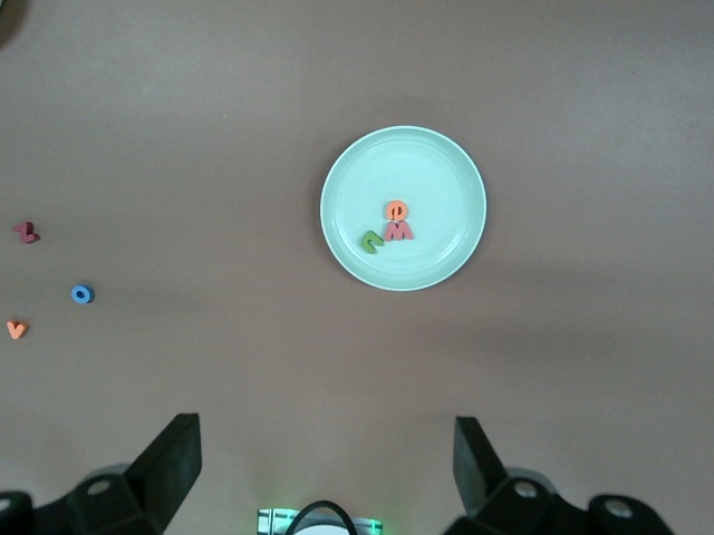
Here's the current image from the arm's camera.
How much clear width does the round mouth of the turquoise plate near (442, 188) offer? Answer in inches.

7.4 inches

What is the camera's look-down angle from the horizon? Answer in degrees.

75°

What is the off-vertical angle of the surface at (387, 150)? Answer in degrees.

77°

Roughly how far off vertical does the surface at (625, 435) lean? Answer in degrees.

90°

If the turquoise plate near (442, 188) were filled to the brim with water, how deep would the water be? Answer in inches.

0.8 inches

